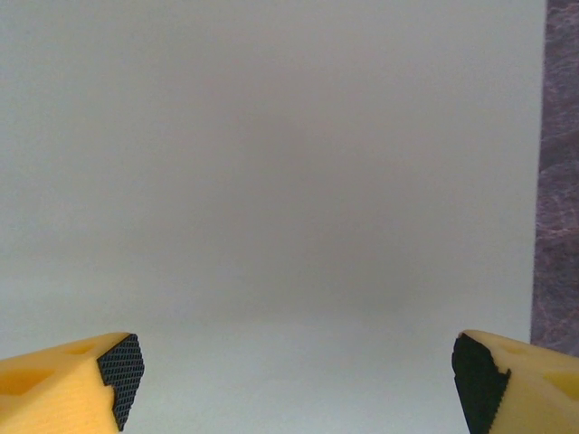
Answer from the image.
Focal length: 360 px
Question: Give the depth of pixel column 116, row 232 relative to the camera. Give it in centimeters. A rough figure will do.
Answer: 11

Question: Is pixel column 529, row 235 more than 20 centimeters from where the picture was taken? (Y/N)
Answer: N.

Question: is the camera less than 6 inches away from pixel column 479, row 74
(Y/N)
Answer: Y.

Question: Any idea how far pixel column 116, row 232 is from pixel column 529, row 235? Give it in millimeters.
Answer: 134

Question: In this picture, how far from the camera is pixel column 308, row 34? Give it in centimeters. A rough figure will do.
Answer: 10

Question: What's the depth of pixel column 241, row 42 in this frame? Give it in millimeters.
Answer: 102

